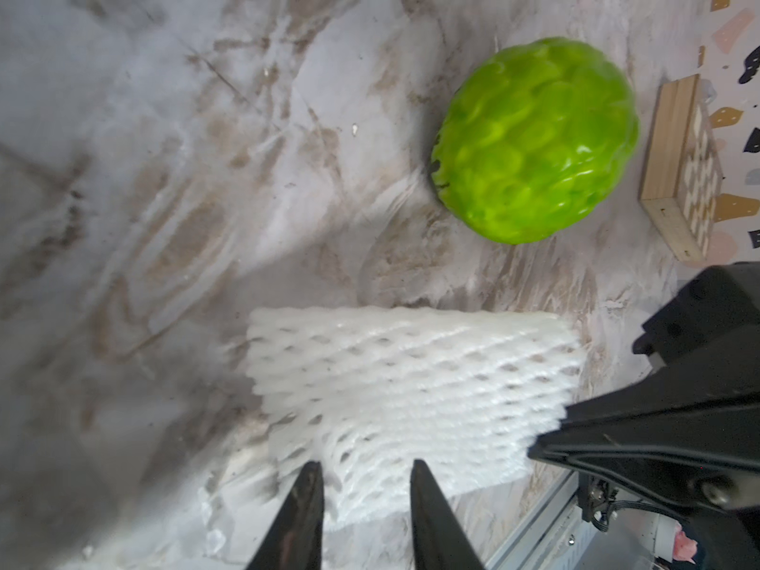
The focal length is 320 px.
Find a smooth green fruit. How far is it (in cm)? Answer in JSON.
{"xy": [537, 135], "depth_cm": 10.9}
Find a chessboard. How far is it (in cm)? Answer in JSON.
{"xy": [683, 173], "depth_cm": 32.2}
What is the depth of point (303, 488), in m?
0.082
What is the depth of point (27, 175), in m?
0.075
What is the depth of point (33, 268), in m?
0.077
